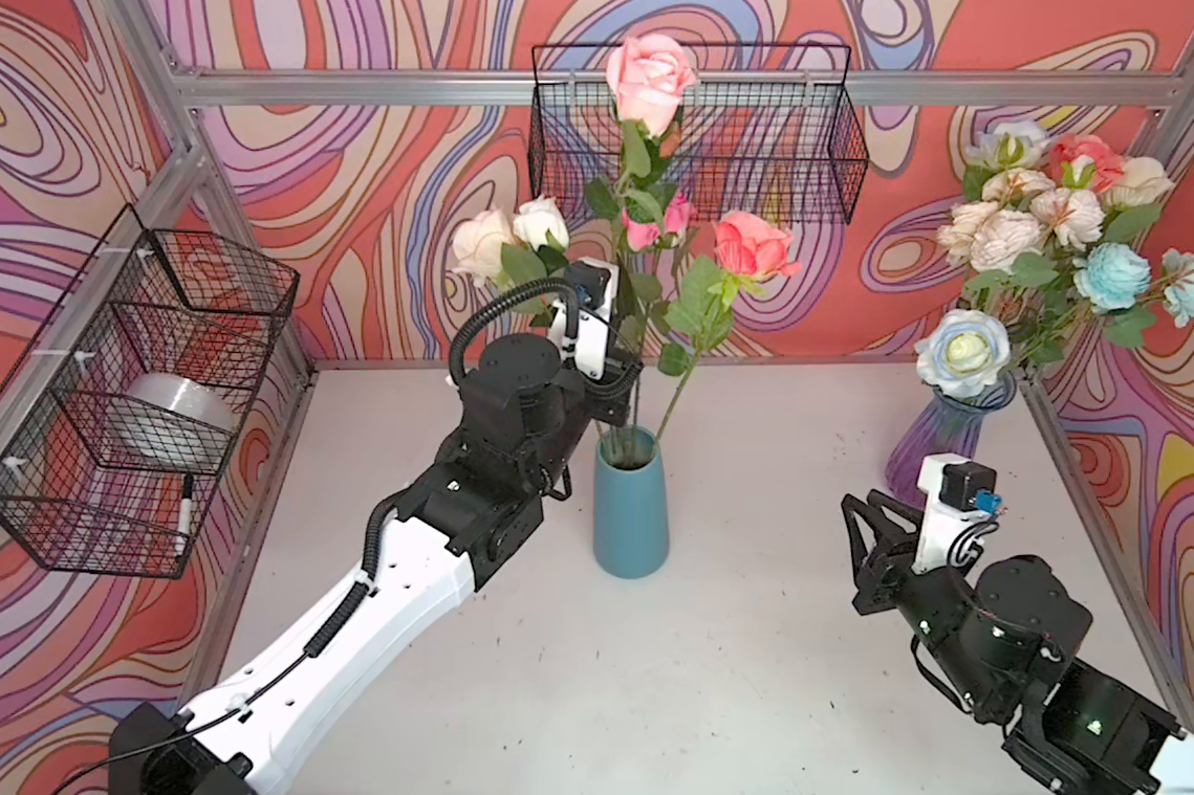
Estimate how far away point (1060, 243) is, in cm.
80.5
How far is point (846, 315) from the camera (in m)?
1.229
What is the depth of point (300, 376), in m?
1.251
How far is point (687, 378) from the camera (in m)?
0.777
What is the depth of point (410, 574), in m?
0.495
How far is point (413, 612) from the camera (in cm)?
49.3
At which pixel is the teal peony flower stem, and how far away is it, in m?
(1114, 278), 0.796 m
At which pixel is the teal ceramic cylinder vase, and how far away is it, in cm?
(631, 539), 99.1 cm
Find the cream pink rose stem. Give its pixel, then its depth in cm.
(1131, 196), 83.2 cm
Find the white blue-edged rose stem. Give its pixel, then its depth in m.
(967, 350), 0.720 m
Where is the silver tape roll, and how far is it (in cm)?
(196, 423), 71.6 cm
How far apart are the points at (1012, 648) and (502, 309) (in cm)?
39.5
